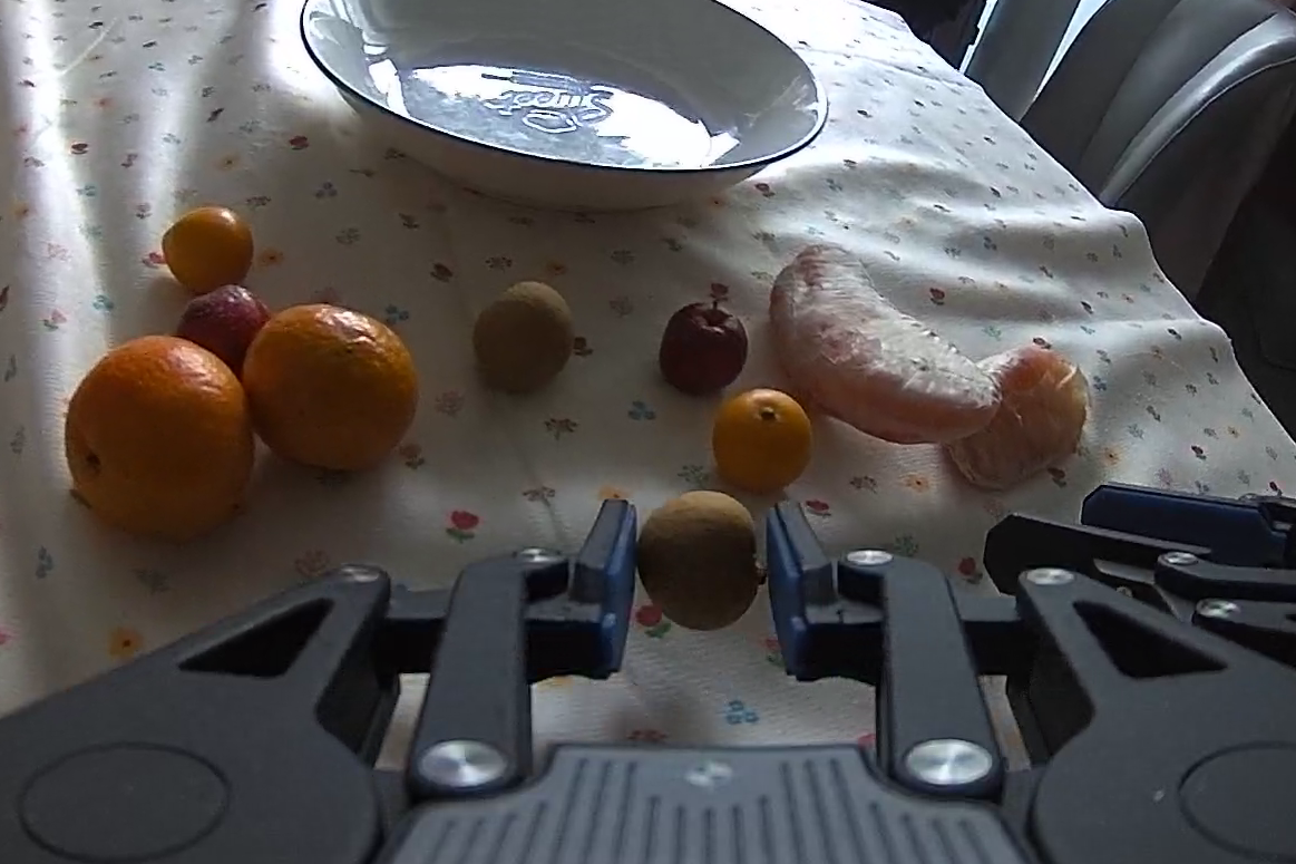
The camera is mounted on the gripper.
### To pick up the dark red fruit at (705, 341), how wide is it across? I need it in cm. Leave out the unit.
2.4

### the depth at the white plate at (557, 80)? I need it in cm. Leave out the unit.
34.7

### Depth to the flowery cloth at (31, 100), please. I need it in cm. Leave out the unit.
22.6

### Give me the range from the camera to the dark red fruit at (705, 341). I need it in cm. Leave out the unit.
22.6

